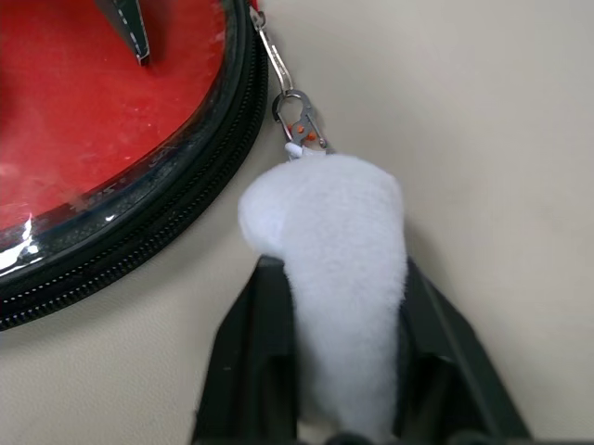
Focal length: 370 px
The depth offset of the little metal clip at (302,124) relative to the zipper at (139,241) is 2.2 cm.
From the viewpoint of this photo, the surface at (171,257) is 11.2 cm away.
From the lens, the surface at (124,155) is about 11.1 cm away.
Comparing the white fluffy pom-pom at (333,241) and the surface at (107,15), the more distant object is the surface at (107,15).
The distance from the white fluffy pom-pom at (333,241) to the zipper at (139,241) is 6.6 cm.
